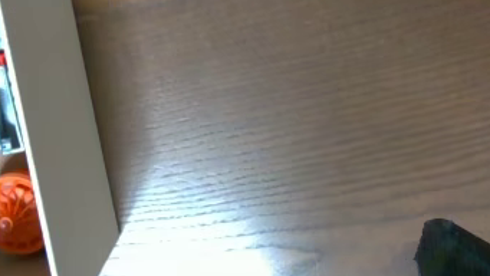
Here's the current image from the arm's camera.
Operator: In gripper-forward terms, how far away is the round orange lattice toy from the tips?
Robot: Approx. 14.9 cm.
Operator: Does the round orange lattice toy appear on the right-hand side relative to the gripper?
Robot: No.
